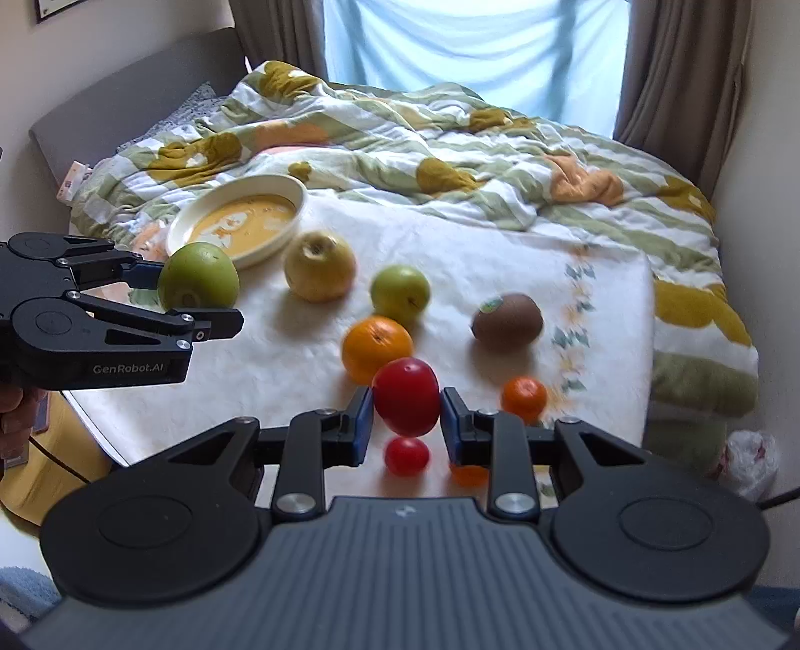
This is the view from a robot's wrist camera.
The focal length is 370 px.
Could you tell me the width of the kiwi? about 61 mm
Between the small red tomato and the kiwi, which is at greater depth? the kiwi
Tell me the width of the yellow apple near (320, 268) in the real world. about 70 mm
Please report the distance between the lens and the yellow apple near (320, 268). about 330 mm
depth from camera for the small green apple near (400, 294) about 316 mm
